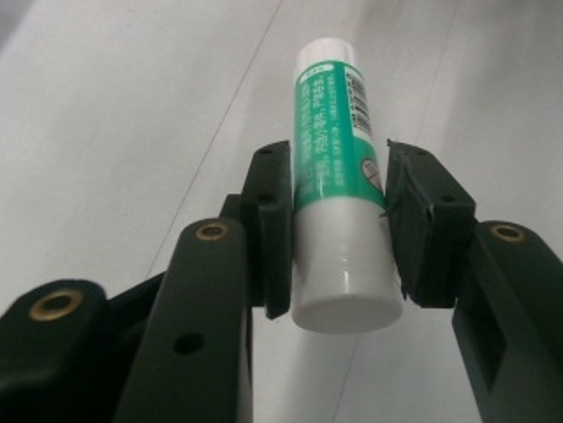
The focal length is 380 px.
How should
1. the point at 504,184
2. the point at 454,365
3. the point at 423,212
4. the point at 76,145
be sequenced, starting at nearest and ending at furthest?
the point at 423,212, the point at 454,365, the point at 504,184, the point at 76,145

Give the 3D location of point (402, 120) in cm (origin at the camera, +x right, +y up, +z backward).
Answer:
(5.9, 4.4, -18.2)

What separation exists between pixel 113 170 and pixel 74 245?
1.49 inches

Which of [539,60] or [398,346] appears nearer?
[398,346]

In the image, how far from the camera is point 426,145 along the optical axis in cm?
17.7

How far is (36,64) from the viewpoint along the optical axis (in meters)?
0.206

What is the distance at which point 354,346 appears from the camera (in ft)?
0.502

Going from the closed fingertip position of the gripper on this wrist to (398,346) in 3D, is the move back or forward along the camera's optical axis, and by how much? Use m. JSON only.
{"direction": "forward", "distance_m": 0.045}

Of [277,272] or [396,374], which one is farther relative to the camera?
[396,374]

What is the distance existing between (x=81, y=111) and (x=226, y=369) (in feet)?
0.606

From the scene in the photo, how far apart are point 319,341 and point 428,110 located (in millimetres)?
121

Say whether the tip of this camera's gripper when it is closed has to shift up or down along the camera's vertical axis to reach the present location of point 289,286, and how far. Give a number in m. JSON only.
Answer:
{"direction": "down", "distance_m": 0.021}

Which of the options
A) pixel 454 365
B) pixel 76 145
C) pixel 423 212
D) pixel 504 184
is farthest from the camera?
pixel 76 145

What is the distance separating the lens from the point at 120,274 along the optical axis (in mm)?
169

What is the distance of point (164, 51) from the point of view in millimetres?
203

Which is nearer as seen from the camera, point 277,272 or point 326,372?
point 277,272

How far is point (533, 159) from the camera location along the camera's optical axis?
0.172m

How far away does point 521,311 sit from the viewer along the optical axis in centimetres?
5.4

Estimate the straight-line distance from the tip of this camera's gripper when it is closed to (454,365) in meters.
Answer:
0.096

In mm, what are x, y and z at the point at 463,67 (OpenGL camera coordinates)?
(94, 74, -189)

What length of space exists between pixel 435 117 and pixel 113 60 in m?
0.166

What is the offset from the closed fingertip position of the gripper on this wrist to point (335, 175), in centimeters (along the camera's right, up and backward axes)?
(-0.1, 0.4, 1.9)

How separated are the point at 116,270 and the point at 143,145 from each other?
5.9cm

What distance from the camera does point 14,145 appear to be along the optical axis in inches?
7.56

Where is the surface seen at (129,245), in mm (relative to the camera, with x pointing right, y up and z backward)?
(-66, -15, -173)

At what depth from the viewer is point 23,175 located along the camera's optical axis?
187mm

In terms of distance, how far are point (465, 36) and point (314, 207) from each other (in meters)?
0.169
